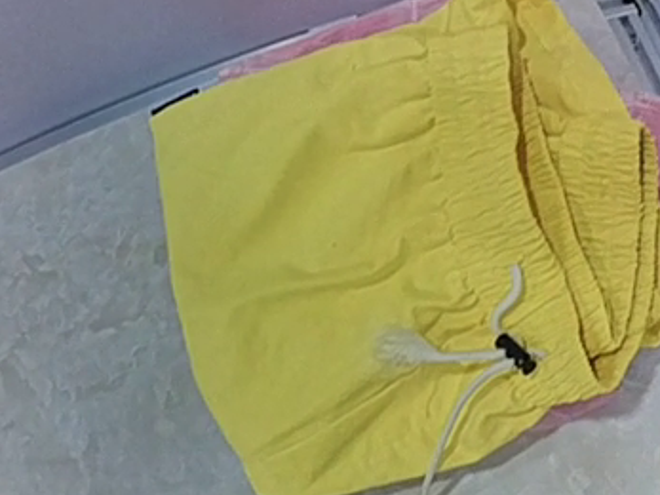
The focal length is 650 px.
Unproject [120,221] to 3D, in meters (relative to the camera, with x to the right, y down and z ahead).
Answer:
(-0.172, -0.022, 0.516)

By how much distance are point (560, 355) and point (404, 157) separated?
0.137 meters

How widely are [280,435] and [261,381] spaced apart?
0.104ft

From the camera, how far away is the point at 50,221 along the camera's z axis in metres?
0.539

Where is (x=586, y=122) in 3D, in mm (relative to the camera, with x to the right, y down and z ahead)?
(135, -66, 321)

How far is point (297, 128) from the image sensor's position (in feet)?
1.216

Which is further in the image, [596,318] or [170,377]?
[170,377]

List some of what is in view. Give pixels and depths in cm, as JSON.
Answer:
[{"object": "white drawstring", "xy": [451, 425], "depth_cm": 32.2}, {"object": "yellow garment", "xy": [366, 280], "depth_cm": 35.1}]

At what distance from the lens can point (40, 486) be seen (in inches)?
18.08

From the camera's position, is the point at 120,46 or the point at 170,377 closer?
the point at 170,377

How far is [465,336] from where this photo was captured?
33.5 centimetres

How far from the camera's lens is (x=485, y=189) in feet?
1.069

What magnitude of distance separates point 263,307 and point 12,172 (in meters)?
0.360

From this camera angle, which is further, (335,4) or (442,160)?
(335,4)

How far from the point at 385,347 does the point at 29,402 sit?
0.330 meters

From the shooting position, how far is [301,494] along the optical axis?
34.9 centimetres

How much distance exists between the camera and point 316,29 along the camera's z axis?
531mm

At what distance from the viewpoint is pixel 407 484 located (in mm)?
391
